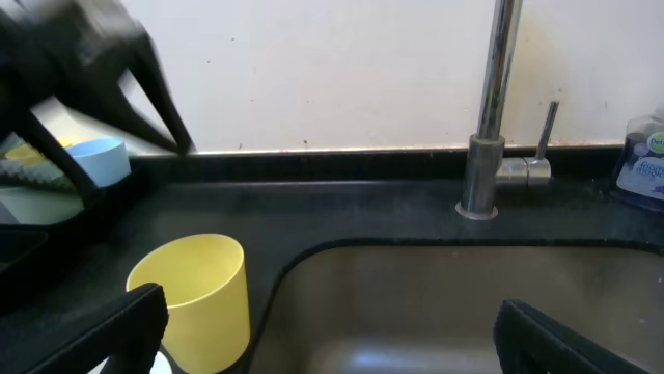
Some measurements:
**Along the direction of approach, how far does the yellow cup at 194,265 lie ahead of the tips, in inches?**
5.4

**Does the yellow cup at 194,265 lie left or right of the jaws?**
left

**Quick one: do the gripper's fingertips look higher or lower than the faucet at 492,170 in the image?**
lower

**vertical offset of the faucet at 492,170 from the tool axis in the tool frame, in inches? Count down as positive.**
3.2

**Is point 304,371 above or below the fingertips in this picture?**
below

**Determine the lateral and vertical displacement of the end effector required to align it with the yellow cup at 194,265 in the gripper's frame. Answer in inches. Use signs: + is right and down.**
-4.4, 4.1

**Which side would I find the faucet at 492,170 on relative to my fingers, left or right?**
right

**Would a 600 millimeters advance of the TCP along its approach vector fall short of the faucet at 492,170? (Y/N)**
N

